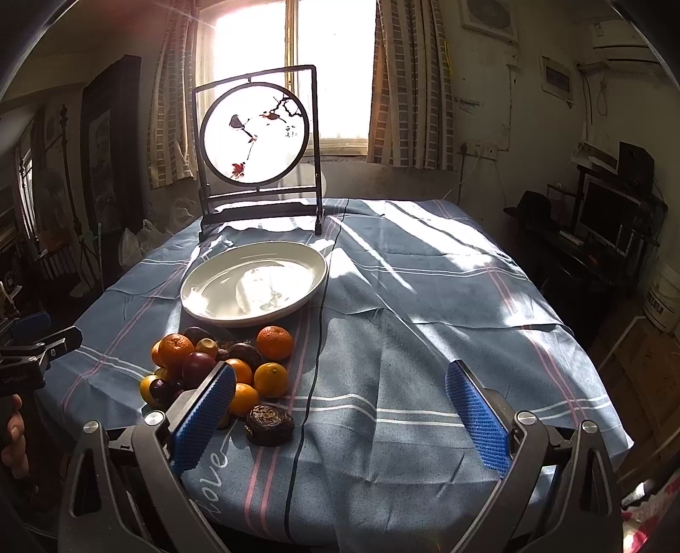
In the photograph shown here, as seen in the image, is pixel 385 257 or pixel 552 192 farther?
pixel 552 192

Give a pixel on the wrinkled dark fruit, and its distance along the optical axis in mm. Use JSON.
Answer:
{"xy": [270, 418], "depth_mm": 209}

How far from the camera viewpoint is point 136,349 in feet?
1.00

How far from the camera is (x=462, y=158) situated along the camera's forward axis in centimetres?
114.8

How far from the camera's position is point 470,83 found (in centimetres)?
92.4

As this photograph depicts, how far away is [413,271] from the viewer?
18.94 inches

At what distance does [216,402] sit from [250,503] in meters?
0.14

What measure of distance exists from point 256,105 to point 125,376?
0.67 metres

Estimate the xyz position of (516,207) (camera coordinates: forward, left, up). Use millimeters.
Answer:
(1209, -1001, 470)

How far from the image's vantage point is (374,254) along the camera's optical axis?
21.35 inches

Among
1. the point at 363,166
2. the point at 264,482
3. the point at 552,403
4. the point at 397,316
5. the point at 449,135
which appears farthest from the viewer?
the point at 363,166

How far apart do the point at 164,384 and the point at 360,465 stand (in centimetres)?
20.9

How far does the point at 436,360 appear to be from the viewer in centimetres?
27.8

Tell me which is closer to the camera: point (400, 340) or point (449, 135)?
point (400, 340)

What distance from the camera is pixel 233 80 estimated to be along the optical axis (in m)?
0.48

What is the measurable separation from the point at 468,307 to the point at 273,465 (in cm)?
34.5

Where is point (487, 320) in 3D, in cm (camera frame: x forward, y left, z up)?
(34.7, -21.7, -4.7)

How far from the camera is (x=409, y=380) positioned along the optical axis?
27.2 centimetres
